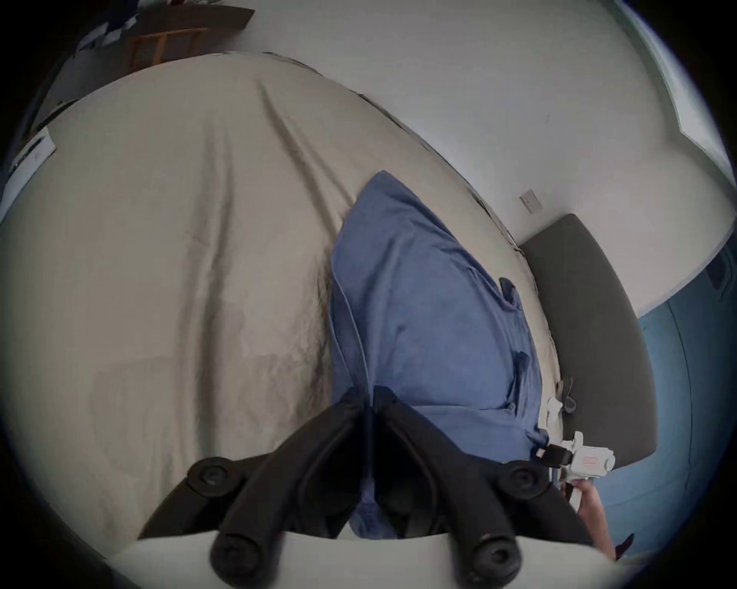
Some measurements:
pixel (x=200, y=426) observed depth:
102 mm
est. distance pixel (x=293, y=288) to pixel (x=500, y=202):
1422 mm
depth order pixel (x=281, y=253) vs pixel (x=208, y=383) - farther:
Pixel (x=281, y=253)
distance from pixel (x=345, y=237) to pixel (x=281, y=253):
81 mm
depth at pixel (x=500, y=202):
1130 mm
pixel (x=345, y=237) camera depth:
249 mm
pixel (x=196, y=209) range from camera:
160 mm
